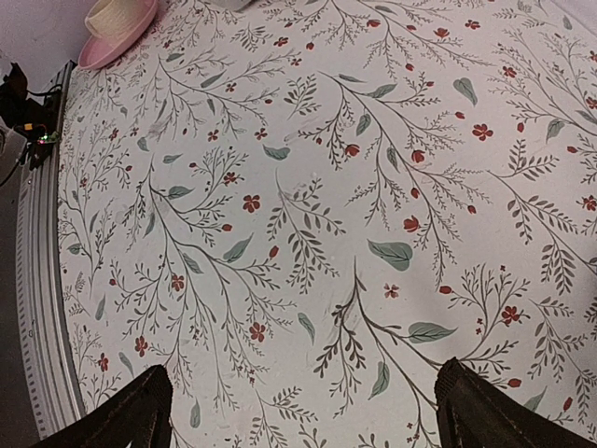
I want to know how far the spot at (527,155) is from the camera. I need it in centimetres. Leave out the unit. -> 20.3
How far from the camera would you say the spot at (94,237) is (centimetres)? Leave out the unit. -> 31.8
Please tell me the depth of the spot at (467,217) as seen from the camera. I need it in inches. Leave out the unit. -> 8.1
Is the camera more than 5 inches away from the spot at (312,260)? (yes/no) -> yes
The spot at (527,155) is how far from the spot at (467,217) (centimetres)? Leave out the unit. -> 7.7
